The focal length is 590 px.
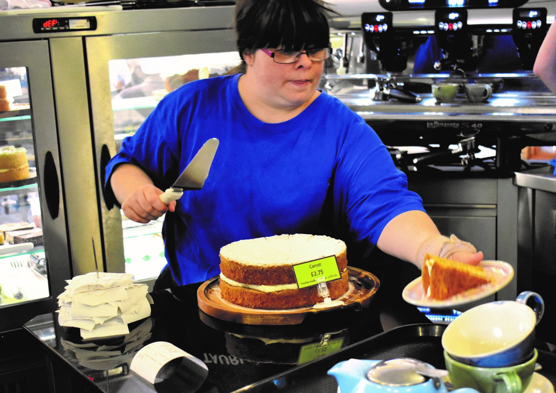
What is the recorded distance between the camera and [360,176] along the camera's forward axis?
1764mm

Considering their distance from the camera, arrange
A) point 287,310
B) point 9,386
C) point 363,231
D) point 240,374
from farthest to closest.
point 9,386
point 363,231
point 287,310
point 240,374

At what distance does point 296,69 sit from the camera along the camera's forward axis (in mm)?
1696

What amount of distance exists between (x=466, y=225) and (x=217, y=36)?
4.96ft

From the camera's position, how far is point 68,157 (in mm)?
2732

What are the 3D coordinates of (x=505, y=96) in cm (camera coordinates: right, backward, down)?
(116, -301, -51)

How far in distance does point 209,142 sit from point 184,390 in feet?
2.32

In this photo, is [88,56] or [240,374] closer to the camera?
[240,374]

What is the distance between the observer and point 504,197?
2797 millimetres

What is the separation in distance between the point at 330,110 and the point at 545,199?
1323 millimetres

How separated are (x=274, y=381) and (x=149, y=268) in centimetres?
232

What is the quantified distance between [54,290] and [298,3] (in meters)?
1.89

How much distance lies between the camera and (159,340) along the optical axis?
1172 mm

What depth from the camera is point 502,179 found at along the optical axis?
109 inches

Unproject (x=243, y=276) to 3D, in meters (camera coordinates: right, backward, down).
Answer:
(-0.07, -1.26, 0.17)

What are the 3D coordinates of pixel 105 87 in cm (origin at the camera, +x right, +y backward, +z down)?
(-80, -274, -51)

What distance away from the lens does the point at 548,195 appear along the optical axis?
8.68 feet

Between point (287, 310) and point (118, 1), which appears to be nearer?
point (287, 310)

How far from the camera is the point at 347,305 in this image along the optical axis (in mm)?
1221

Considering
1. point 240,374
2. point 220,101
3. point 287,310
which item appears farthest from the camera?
point 220,101

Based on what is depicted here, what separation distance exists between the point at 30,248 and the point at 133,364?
6.48 ft

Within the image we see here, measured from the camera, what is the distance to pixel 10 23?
8.53 feet

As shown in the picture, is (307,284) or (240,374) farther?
(307,284)
